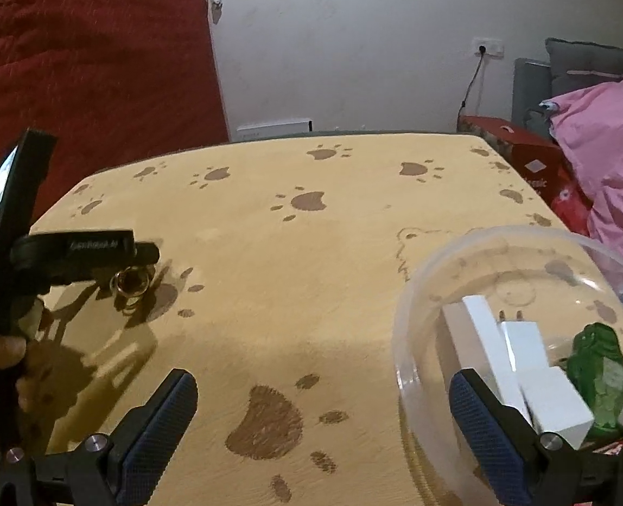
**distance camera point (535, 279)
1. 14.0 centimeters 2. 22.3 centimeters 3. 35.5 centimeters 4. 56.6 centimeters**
2.

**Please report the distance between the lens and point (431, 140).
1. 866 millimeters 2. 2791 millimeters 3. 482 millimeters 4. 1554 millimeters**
3.

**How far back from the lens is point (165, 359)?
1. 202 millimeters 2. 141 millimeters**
1.

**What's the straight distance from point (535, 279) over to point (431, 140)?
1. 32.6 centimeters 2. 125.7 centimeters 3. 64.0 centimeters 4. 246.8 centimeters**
1.

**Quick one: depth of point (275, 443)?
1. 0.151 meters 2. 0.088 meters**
1.

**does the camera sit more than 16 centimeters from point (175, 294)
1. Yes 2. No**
1.

